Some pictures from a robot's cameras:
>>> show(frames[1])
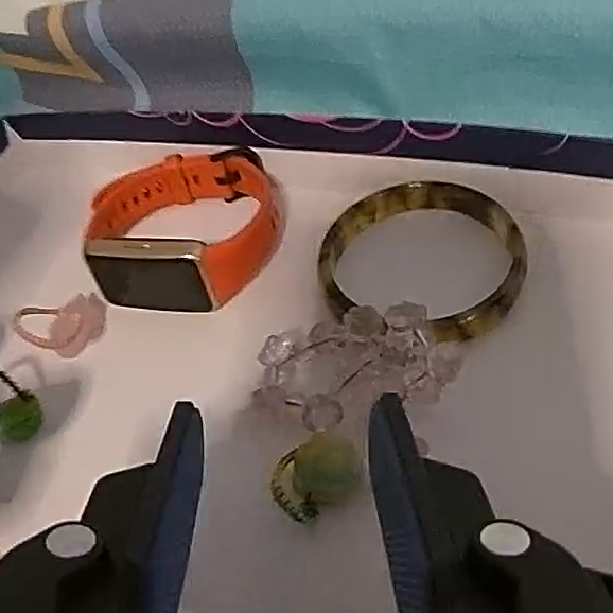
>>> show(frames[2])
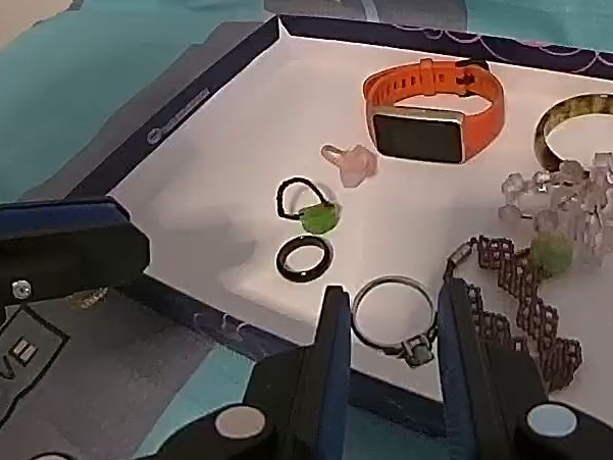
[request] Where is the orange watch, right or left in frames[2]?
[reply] Right.
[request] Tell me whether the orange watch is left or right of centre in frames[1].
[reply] Left.
